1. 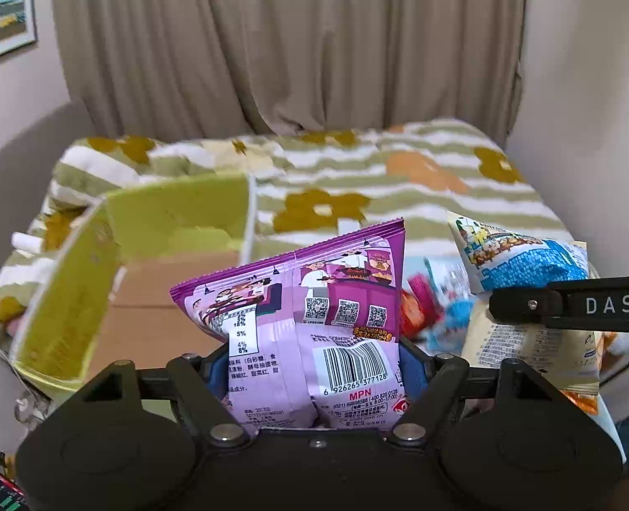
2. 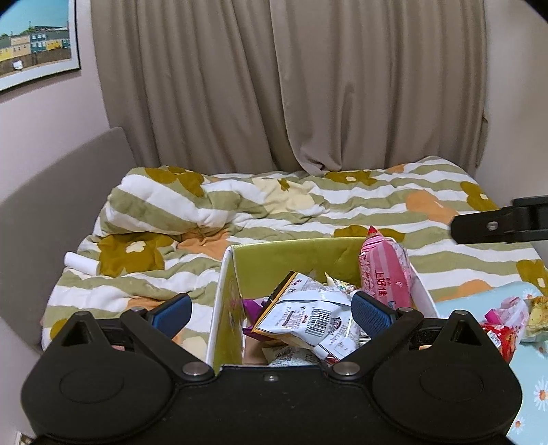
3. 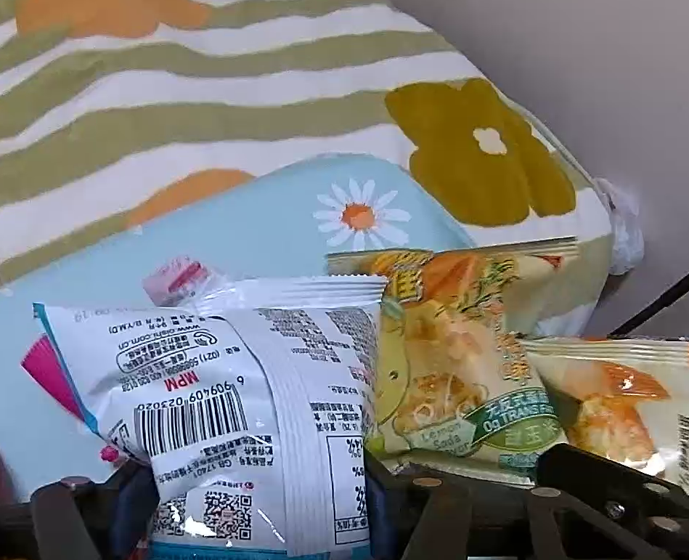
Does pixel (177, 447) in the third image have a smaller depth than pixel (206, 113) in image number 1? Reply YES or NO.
YES.
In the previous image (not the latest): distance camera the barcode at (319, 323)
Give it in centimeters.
23.6 cm.
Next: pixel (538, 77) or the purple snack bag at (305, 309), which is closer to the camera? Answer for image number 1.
The purple snack bag at (305, 309).
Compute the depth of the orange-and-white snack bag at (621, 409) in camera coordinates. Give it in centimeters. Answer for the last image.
16.9 cm.
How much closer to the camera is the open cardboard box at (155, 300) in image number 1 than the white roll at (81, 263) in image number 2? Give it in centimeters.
24.3 cm.
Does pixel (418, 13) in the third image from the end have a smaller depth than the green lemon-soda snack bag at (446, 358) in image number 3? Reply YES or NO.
NO.
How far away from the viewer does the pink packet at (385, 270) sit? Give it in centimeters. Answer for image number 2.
27.5 cm.
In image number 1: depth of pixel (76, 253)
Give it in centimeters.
32.4 cm.
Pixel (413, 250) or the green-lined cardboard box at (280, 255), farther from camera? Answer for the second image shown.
Pixel (413, 250).
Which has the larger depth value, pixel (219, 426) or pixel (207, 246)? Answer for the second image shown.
Pixel (207, 246).
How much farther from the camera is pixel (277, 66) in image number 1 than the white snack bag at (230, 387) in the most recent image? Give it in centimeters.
98.1 cm.
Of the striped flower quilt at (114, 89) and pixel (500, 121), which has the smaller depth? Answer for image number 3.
The striped flower quilt at (114, 89).
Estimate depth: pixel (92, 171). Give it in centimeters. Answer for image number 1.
72.7 cm.
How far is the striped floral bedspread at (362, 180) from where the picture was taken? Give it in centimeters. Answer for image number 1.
94.7 cm.
